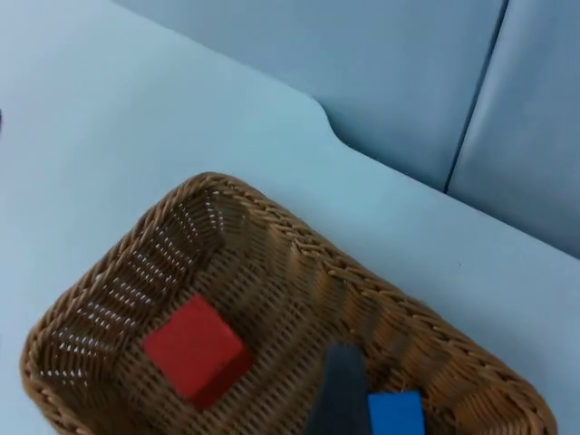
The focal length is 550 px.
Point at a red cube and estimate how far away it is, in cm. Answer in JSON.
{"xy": [195, 348], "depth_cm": 34.8}
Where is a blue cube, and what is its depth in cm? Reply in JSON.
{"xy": [396, 414], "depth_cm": 31.7}
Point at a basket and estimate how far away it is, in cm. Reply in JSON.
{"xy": [273, 227], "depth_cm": 38.2}
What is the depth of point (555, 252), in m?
0.414
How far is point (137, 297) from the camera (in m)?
0.401
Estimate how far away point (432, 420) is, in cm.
36.4
